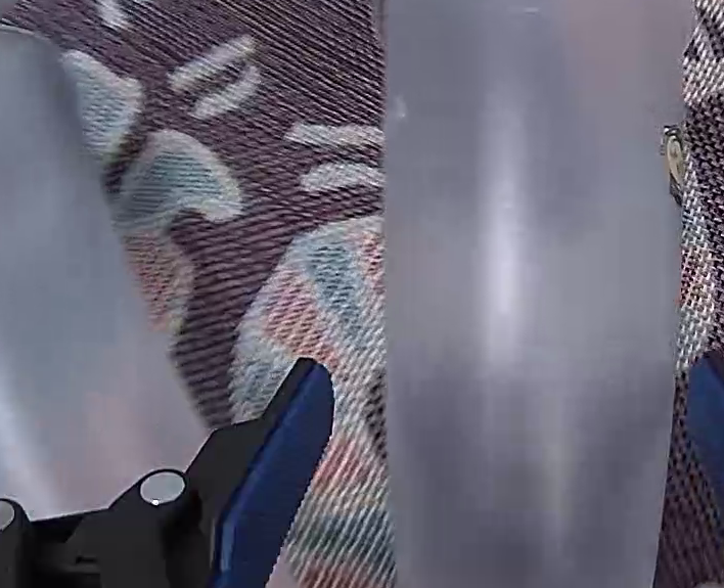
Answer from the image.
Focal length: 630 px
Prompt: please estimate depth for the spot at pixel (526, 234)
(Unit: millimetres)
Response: 112 millimetres or so.

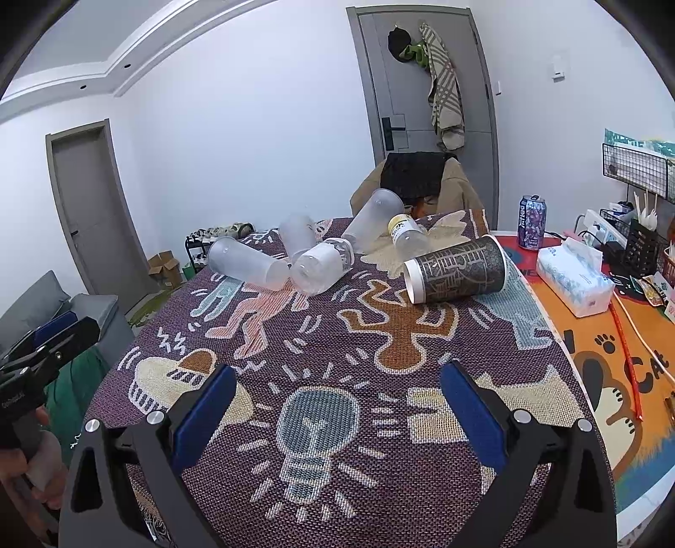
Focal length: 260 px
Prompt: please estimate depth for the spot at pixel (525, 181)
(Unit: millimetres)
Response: 1107 millimetres or so.

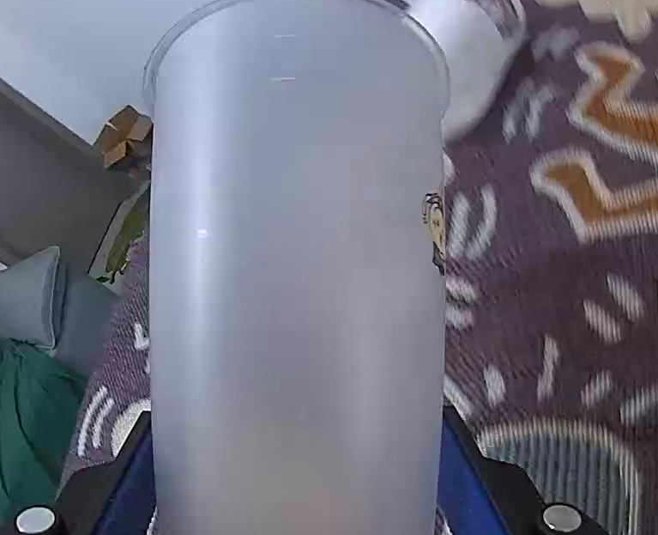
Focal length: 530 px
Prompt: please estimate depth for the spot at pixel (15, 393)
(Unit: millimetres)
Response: 1433 millimetres or so.

